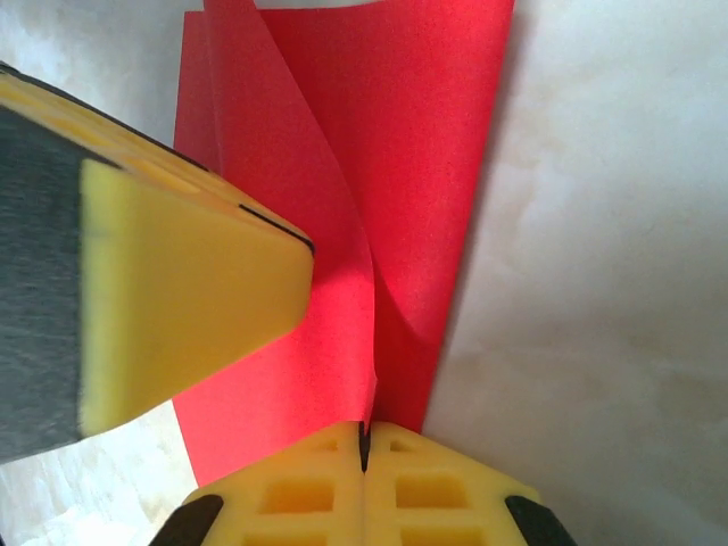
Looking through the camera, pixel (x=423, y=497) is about 73 mm away.
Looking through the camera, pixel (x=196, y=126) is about 122 mm away.
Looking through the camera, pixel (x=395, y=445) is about 81 mm away.
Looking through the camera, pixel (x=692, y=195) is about 58 mm away.
